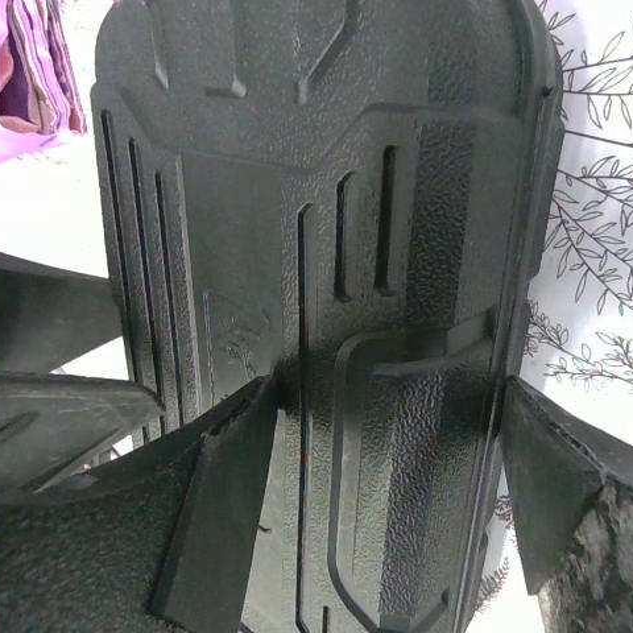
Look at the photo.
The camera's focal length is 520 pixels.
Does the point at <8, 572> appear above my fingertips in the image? no
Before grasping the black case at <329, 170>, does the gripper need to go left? yes
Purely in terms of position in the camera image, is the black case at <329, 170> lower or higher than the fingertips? higher
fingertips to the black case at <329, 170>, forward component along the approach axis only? approximately 14 millimeters
